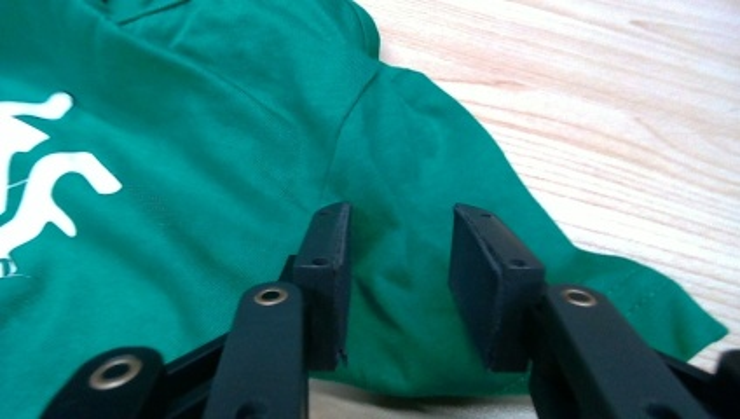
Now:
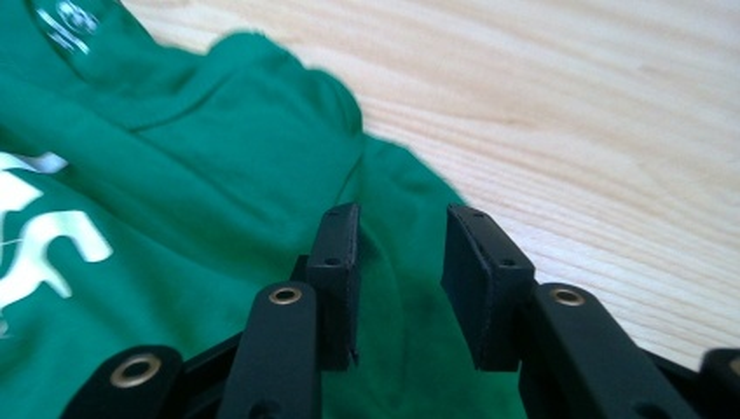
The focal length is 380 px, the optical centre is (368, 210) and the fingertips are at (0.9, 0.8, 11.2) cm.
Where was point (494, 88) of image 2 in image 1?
[480, 49]
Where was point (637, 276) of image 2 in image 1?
[639, 233]
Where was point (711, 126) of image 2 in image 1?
[709, 76]
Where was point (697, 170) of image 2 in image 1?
[696, 121]
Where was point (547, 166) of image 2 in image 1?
[538, 126]
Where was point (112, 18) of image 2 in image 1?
out of view
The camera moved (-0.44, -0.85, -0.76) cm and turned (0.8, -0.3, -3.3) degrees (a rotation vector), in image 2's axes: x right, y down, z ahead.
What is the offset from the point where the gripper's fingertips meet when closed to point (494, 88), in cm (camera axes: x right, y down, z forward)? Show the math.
In image 1: (480, 49)
Lens distortion: small
Without the rotation = (480, 49) rotated by (-0.8, 0.3, 3.3) degrees = (490, 62)
Shift in y = 62 - 88 = -26 px
Pixels from centre = 62 - 210 = -148 px
Depth = (focal length · move down - pixels from centre · move ahead) / shift = (380 · (-0.85) - (-148) · (-0.76)) / (-26) = (-323 - 112.48) / (-26) = -435.48 / (-26) = 16.7 cm
Right of the camera = (x - centre x) · depth / focal length = (494 - 368) · 16.7 / 380 = 5.5 cm
Down from the camera = (y - centre y) · depth / focal length = (88 - 210) · 16.7 / 380 = -5.4 cm
From the fingertips = (right, down, depth) - fingertips = (5.5, -5.4, 16.7) - (0.9, 0.8, 11.2) = (4.6, -6.2, 5.5) cm
If I closed now, would that point be between the fingertips? no
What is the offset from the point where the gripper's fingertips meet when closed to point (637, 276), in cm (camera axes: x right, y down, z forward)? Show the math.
In image 1: (639, 233)
Lens distortion: small
Without the rotation = (639, 233) rotated by (-0.8, 0.3, 3.3) degrees = (640, 254)
Shift in y = 254 - 276 = -22 px
Pixels from centre = 254 - 210 = 44 px
Depth = (focal length · move down - pixels from centre · move ahead) / shift = (380 · (-0.85) - 44 · (-0.76)) / (-22) = (-323 - (-33.44)) / (-22) = -289.56 / (-22) = 13.2 cm
Right of the camera ≈ 9.5 cm
Down from the camera ≈ 2.3 cm
From the fingertips = (right, down, depth) - fingertips = (9.5, 2.3, 13.2) - (0.9, 0.8, 11.2) = (8.6, 1.5, 2.0) cm
If I closed now, would that point be between the fingertips? no
